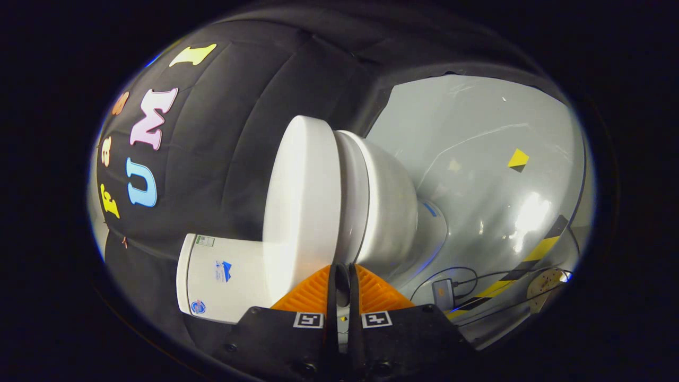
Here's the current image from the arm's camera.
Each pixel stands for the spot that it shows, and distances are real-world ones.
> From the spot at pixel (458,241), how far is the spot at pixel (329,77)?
Roughly 0.805 m.
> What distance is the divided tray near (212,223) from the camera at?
I don't see a divided tray.
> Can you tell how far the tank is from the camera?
Roughly 0.309 m.
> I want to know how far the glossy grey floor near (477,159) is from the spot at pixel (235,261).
Roughly 0.676 m.
